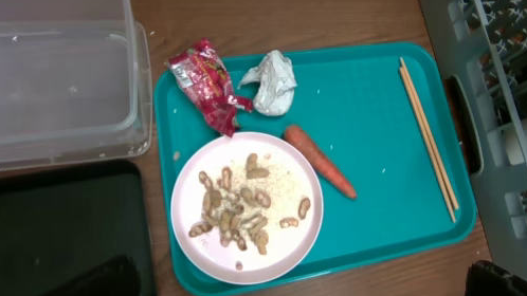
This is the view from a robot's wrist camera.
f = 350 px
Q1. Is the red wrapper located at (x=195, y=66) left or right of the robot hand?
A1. In this image, the red wrapper located at (x=195, y=66) sits on the gripper's left.

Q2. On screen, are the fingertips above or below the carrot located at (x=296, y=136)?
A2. The fingertips appear below the carrot located at (x=296, y=136) in the image.

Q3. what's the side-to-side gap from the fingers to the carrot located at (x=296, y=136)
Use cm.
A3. The lateral move that lines the hand up with the carrot located at (x=296, y=136) is 1.0 cm to the left.

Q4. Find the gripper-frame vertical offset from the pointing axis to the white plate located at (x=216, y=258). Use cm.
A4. The gripper's vertical error to the white plate located at (x=216, y=258), expressed in its own frame, is 23.0 cm down.

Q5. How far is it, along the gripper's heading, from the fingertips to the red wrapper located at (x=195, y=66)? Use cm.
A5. Depth-wise, along the approach, the red wrapper located at (x=195, y=66) lies in front of the fingers by 37.0 cm.

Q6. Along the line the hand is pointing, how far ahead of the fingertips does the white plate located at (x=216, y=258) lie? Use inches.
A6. Along where the gripper points, the separation between its tips and the white plate located at (x=216, y=258) is 9.8 in.

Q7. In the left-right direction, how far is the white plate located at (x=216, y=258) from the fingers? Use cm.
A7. The lateral offset of the white plate located at (x=216, y=258) from the gripper fingertips is 10.8 cm to the left.

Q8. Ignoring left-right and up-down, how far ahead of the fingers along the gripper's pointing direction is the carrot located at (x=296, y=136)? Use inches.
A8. Looking down the gripper's axis, the fingertips are behind the carrot located at (x=296, y=136) by 13.4 in.

